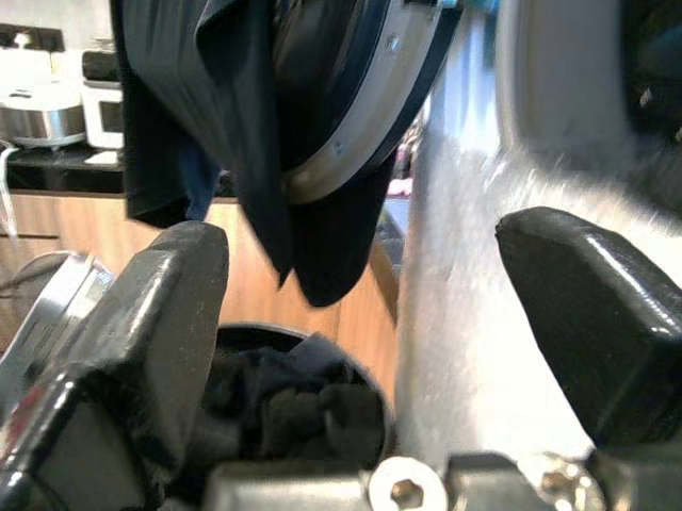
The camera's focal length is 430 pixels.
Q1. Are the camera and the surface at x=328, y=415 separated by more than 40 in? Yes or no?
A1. no

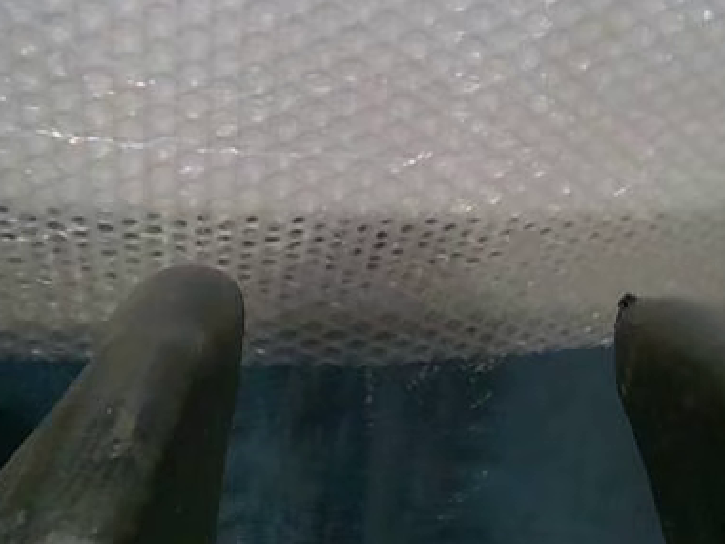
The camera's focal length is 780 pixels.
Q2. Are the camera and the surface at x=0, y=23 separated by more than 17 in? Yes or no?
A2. no

